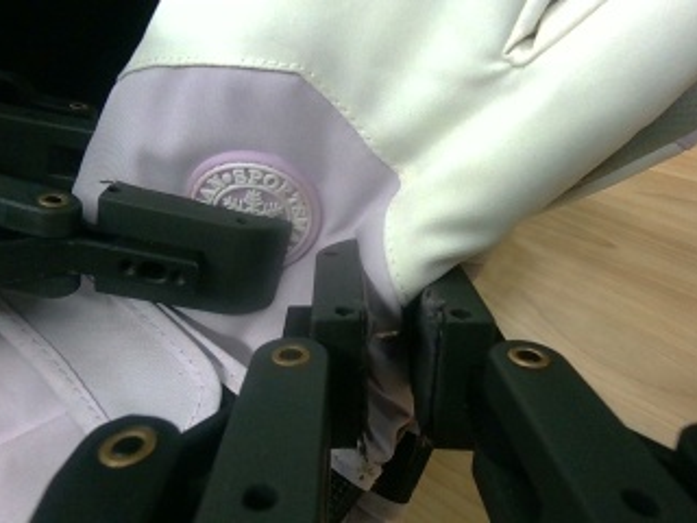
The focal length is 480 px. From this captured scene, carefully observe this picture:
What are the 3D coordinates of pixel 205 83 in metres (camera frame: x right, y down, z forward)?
(-0.025, -0.031, 0.081)

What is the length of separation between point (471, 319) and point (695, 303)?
245 millimetres

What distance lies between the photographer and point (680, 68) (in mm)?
64

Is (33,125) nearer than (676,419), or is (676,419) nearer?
(33,125)

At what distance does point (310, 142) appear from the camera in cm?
8.6

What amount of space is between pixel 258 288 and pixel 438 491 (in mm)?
190

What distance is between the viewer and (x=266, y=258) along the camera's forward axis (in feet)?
0.290

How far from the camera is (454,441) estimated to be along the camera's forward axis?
0.080 m

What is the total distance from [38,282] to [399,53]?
8.1 centimetres

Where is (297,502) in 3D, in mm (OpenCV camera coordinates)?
(-5, 23, 44)

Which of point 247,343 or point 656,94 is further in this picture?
point 247,343

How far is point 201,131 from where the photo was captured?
0.280 ft

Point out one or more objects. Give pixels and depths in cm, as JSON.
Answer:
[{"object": "round badge", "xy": [251, 197], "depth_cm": 9.0}]

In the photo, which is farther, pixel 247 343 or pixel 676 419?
pixel 676 419

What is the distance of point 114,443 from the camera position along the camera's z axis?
0.052 m

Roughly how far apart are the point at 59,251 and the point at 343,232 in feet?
0.178

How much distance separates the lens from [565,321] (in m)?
0.269

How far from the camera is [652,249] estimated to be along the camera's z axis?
11.02 inches
